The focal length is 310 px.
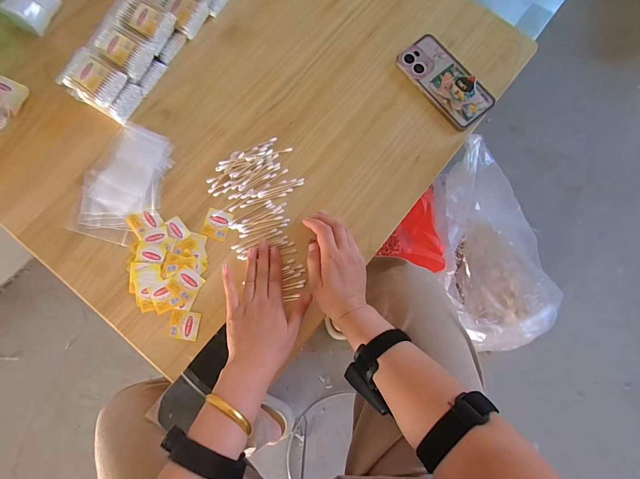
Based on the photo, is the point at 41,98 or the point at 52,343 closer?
the point at 41,98

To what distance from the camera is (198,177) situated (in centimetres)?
47.8

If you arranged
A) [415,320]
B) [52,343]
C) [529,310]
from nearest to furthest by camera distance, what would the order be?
[415,320] < [529,310] < [52,343]

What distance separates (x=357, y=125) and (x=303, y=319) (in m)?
0.311

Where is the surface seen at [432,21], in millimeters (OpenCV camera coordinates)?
(189, -367, 525)

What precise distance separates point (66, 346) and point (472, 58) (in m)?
1.230

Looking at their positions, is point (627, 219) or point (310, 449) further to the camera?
point (627, 219)

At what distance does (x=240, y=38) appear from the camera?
20.23 inches

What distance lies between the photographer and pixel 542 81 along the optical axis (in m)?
1.082

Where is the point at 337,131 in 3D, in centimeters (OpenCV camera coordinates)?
(2.7, -17.2, 49.4)

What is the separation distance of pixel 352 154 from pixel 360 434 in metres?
0.411

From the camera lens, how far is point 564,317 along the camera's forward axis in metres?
1.005

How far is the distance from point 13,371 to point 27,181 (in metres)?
0.758

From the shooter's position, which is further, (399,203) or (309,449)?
(309,449)

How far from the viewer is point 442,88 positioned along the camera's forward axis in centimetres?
49.3

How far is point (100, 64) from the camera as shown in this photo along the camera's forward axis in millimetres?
447

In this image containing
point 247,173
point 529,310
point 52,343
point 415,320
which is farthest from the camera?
point 52,343

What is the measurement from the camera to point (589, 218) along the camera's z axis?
0.984 metres

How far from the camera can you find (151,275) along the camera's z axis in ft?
1.486

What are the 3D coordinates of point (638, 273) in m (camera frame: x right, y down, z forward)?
(0.967, 0.102, 0.949)

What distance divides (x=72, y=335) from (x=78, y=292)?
2.078ft

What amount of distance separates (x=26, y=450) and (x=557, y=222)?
5.706 feet

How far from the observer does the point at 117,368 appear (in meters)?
0.933
